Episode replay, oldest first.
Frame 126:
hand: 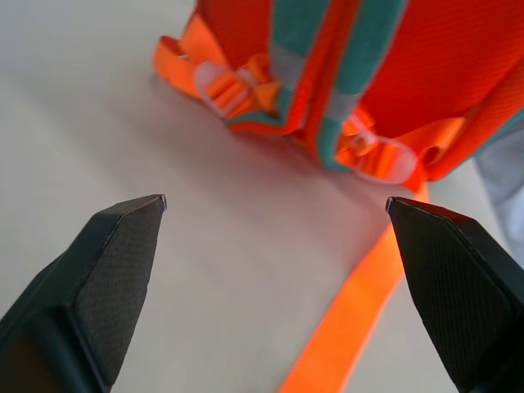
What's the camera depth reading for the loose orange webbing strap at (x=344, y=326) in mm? About 153 mm.
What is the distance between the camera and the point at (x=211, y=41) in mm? Looks like 224 mm.
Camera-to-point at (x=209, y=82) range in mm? It's roughly 223 mm from the lens.
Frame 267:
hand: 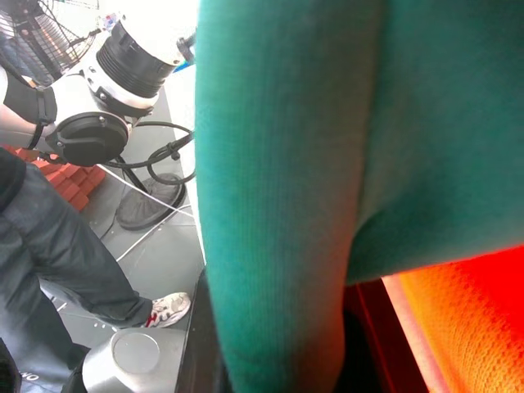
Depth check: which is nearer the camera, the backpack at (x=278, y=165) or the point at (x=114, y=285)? Should be the backpack at (x=278, y=165).
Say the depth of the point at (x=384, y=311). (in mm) Roughly 65 mm.
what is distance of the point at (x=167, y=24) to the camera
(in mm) Roughly 238 mm from the viewpoint.
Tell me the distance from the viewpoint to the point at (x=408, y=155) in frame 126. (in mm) 204 mm.
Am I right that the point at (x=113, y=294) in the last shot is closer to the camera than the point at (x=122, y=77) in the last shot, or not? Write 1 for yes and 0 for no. 0
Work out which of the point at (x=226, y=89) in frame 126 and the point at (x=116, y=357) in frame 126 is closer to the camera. The closer one is the point at (x=116, y=357) in frame 126.
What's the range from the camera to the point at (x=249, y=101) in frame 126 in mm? Its depth is about 220 mm.
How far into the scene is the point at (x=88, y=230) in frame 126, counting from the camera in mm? That's 67 mm.
